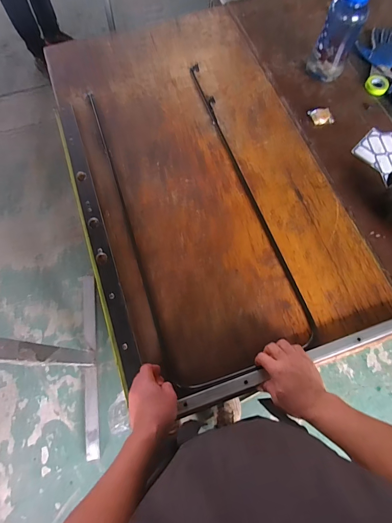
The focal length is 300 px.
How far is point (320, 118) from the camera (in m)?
0.880
